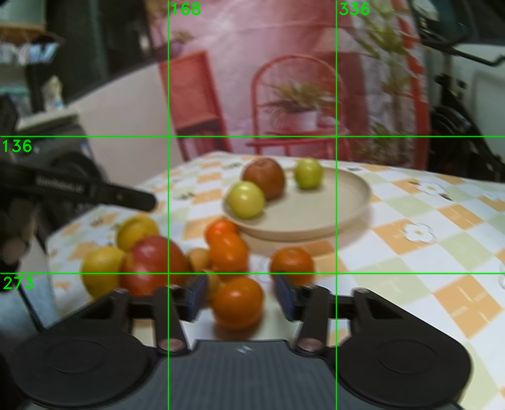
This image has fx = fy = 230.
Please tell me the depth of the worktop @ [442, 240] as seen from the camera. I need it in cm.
18.3 cm
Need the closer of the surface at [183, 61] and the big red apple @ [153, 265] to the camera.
the big red apple @ [153, 265]
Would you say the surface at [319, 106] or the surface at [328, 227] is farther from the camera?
the surface at [319, 106]
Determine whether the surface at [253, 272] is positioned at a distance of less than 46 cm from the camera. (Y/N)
Y
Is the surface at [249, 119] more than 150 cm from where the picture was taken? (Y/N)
N
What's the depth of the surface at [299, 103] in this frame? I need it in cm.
86.1 cm
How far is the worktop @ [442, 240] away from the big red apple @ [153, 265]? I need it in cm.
28.2 cm
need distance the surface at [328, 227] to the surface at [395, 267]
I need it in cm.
7.6 cm
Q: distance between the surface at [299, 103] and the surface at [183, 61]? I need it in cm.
49.9 cm
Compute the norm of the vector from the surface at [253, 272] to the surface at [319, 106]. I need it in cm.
88.9 cm
